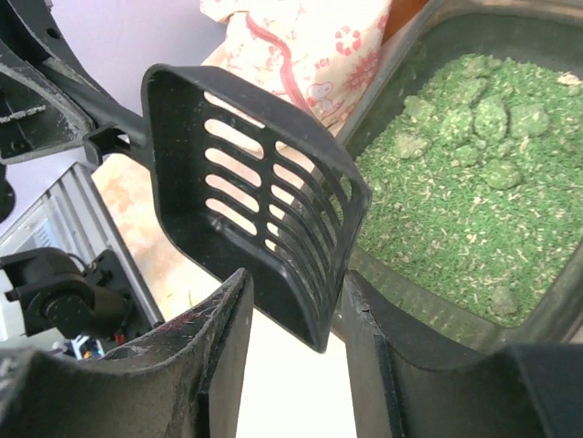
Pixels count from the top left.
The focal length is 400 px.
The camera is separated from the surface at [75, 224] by 0.638 m.
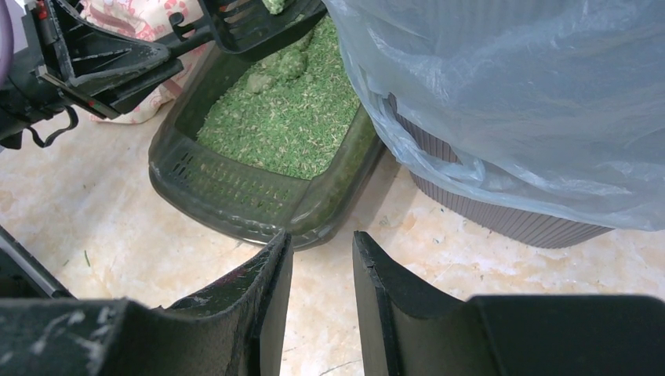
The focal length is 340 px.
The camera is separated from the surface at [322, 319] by 0.344 m.
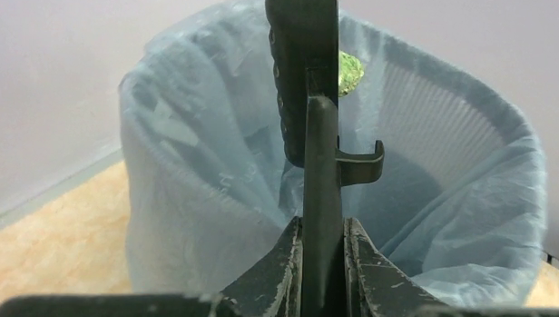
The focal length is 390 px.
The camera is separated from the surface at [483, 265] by 0.200 m.
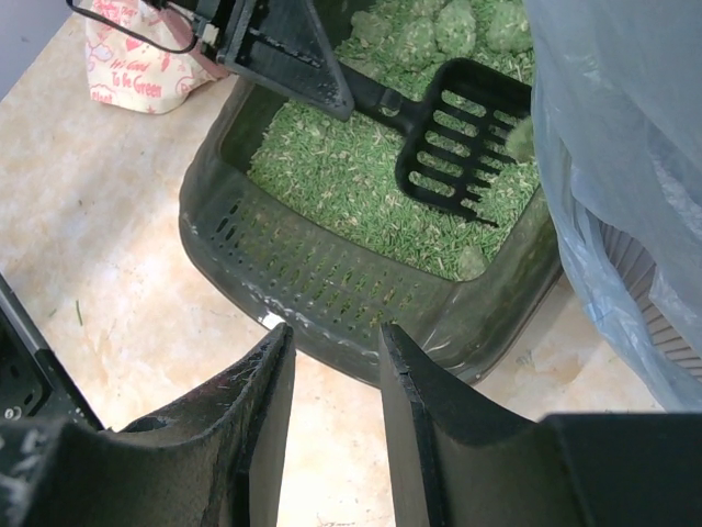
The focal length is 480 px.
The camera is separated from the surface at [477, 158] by 0.339 m.
